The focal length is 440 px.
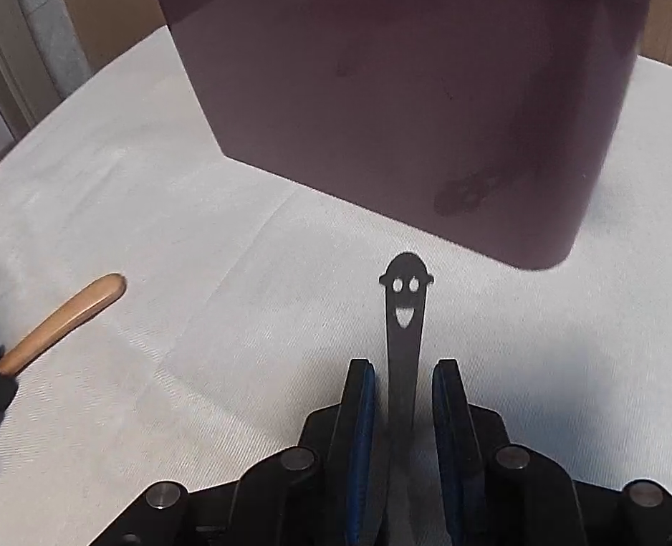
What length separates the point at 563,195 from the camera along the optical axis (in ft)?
0.371

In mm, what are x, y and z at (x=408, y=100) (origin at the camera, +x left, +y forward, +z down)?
(-20, 118, -49)

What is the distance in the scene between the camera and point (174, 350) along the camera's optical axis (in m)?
0.151

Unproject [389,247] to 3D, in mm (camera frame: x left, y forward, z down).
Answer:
(-19, 161, -9)

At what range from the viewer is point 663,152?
0.540 feet

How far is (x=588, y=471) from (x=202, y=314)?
5.44 inches

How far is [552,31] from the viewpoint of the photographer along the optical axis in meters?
0.076

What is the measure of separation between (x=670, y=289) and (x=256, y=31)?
172mm

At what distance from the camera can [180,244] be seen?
0.183m

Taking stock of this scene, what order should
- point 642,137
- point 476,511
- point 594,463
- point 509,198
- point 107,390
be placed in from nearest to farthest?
point 476,511 → point 594,463 → point 509,198 → point 107,390 → point 642,137

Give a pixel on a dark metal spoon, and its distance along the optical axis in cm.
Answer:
[403,340], 13.7 cm

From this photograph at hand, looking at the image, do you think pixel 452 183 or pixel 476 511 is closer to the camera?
pixel 476 511

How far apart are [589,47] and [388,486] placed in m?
0.119

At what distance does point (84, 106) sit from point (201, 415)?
0.305 m

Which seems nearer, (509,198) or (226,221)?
(509,198)

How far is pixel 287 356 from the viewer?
0.463 ft

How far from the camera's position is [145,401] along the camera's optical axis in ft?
0.459

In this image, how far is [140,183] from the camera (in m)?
0.217
